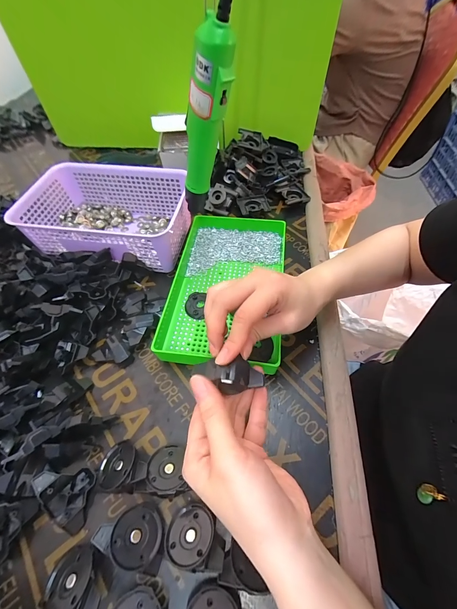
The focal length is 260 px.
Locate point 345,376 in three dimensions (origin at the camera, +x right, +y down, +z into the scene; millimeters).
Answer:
(136, 84, 307)

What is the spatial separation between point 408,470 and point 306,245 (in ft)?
1.065

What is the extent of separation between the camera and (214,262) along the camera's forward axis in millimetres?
402

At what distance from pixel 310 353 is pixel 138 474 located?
227 millimetres

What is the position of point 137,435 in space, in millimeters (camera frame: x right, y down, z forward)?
(-97, 141, 285)

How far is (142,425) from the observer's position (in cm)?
29.1

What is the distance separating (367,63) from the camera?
718 mm

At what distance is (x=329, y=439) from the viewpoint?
0.273 meters

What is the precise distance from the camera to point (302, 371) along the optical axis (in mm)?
319

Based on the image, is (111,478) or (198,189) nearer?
(111,478)

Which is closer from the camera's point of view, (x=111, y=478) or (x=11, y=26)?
(x=111, y=478)

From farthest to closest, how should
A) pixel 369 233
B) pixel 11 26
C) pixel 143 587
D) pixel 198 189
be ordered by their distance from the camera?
pixel 369 233, pixel 11 26, pixel 198 189, pixel 143 587

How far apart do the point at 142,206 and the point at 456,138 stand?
2.172 meters

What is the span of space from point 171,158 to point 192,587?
62.2 cm

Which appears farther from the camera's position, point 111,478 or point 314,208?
point 314,208

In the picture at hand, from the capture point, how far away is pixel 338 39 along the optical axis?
0.665 metres

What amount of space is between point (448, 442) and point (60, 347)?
1.330 feet

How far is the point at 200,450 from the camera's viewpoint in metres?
0.192

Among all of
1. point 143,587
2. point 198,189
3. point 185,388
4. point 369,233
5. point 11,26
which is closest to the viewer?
point 143,587

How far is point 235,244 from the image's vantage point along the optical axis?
41.9cm

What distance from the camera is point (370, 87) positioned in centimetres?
79.9

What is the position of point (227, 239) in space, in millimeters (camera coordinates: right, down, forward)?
(-2, -105, 425)

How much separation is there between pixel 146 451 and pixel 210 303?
6.90 inches
